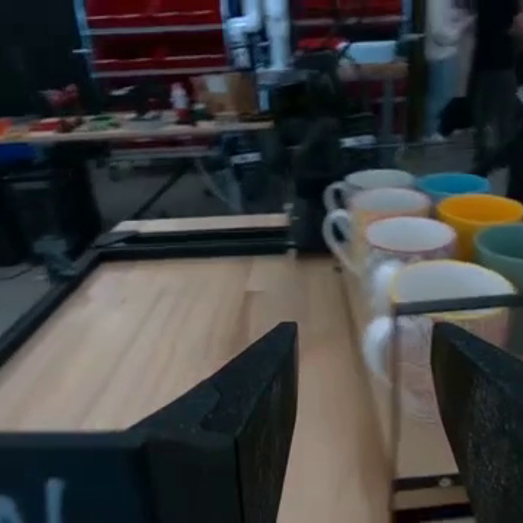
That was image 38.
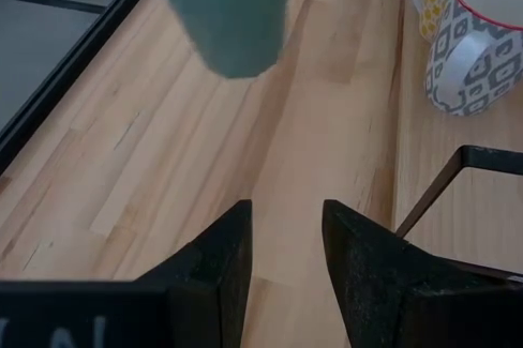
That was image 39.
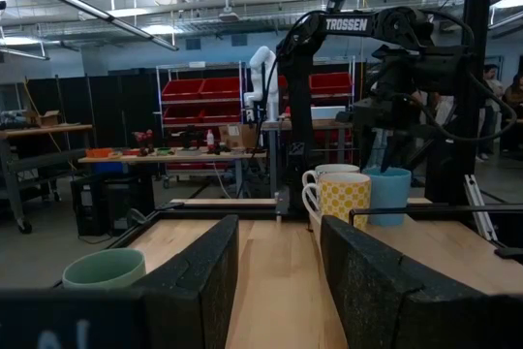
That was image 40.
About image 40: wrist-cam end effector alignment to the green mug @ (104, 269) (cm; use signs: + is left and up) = (20.3, -18.8)
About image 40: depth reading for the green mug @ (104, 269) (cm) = 39.5
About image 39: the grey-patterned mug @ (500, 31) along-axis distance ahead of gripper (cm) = 15.4
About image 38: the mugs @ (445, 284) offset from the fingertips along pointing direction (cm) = 23.5
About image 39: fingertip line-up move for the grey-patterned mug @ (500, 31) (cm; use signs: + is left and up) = (-15.3, 5.7)
